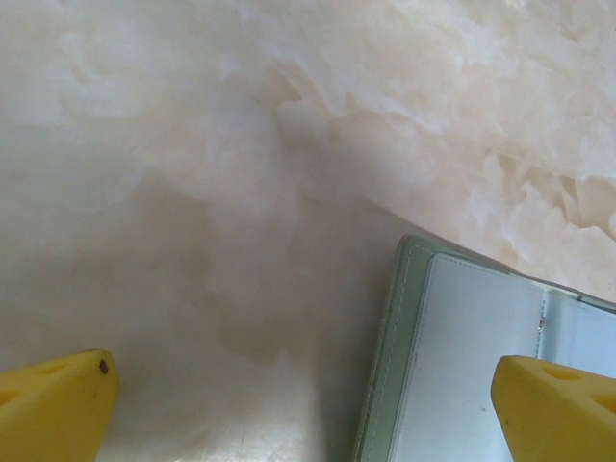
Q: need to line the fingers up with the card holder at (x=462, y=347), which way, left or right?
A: right
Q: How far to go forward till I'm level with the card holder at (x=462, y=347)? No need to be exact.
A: 0.03 meters
